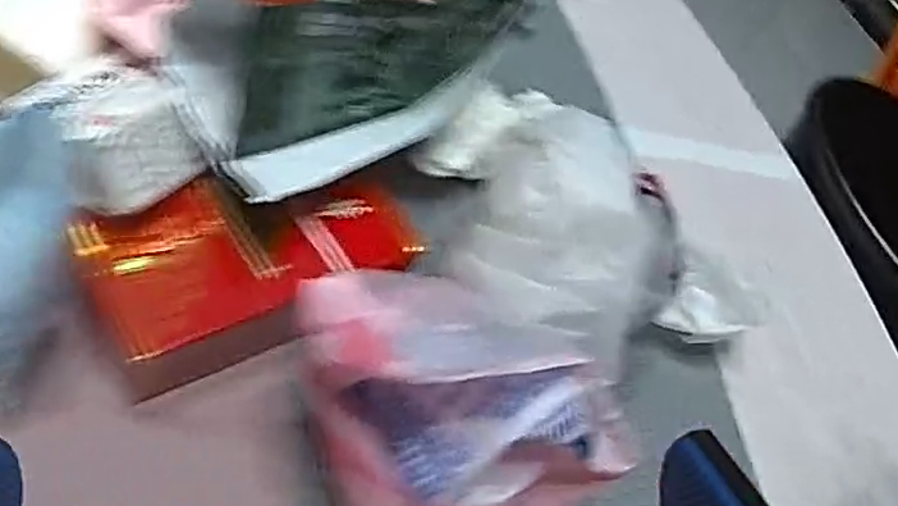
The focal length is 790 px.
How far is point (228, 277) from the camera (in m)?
0.206
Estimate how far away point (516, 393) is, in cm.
16.6
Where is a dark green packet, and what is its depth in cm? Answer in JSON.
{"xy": [370, 62], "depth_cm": 23.0}
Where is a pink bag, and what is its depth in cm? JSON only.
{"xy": [458, 419], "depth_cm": 16.8}
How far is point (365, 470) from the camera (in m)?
0.174
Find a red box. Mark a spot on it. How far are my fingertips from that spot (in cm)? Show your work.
Where the fingertips would meet: at (336, 423), depth ≈ 13.1 cm
Red box: at (239, 268), depth ≈ 20.8 cm
Ahead = object depth - fingertip depth = 20.8 - 13.1 = 7.7 cm
Right of the fingertips ≈ -2.6 cm
Down from the fingertips ≈ -2.1 cm
Distance = sqrt(ahead^2 + right^2 + down^2) = sqrt(7.7^2 + (-2.6)^2 + (-2.1)^2) = 8.4 cm
